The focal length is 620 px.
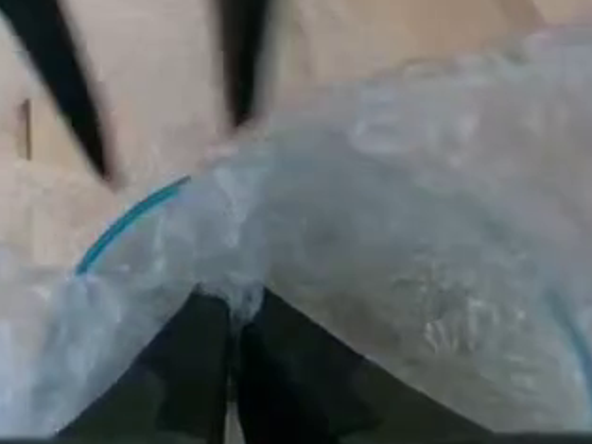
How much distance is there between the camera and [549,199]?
0.232 m

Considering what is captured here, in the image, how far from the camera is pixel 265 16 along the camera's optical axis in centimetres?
13.7

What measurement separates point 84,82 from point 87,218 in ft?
0.333

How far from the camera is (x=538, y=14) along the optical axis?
284mm

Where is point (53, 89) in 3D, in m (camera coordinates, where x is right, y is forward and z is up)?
(-0.053, 0.127, 0.029)

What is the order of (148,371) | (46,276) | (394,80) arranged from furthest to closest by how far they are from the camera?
1. (394,80)
2. (46,276)
3. (148,371)

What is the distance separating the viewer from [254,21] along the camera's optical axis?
136mm

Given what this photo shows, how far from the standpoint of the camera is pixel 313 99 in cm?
25.5

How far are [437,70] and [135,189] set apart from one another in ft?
0.434

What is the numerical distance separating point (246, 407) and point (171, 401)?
0.102 feet

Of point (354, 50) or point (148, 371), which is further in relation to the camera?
point (354, 50)

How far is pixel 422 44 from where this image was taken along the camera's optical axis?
273 millimetres

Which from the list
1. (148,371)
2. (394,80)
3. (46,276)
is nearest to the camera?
(148,371)

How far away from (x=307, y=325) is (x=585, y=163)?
0.614 feet

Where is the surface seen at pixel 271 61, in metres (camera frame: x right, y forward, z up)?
(-0.011, 0.266, 0.069)

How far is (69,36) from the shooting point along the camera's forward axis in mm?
124

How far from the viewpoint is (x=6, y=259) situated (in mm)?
209

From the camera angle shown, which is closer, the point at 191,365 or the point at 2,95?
the point at 191,365

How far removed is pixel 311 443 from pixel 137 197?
0.569ft

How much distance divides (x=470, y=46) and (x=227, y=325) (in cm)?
22.2

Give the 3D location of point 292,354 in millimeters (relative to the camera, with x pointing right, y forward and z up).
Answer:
(-1, 78, -16)

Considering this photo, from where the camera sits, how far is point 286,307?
94 mm
